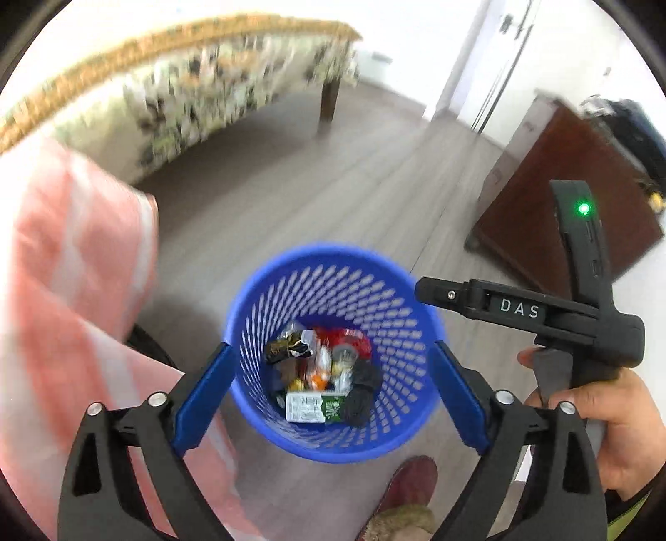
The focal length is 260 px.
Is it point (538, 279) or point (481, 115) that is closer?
point (538, 279)

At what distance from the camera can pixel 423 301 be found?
0.556ft

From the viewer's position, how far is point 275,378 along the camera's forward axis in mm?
411

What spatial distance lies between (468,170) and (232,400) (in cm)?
131.0

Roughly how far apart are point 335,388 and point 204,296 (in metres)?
0.35

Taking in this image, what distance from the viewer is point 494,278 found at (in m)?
0.70

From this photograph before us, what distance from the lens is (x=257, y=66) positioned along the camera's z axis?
48.5 centimetres

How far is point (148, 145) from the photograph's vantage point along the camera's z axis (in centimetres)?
39.2

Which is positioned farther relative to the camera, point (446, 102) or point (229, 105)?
point (446, 102)

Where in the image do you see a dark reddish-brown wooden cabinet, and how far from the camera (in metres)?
[530,201], 0.501 metres

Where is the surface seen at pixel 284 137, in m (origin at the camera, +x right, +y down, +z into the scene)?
(-0.190, -0.562, 0.886)

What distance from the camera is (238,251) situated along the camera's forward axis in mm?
596

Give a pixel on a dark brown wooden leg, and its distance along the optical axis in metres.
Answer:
(329, 99), 0.919 metres

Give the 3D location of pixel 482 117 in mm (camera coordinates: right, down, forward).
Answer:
(1086, -1173, 1332)

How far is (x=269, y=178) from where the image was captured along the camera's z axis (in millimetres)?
746

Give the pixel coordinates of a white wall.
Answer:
(408, 33)

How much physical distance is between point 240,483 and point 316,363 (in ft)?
0.97

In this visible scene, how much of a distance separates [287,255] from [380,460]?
43.5 cm

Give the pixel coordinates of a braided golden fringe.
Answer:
[208,31]

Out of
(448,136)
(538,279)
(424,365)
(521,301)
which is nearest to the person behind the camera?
(521,301)

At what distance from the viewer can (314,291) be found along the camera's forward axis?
0.40 metres
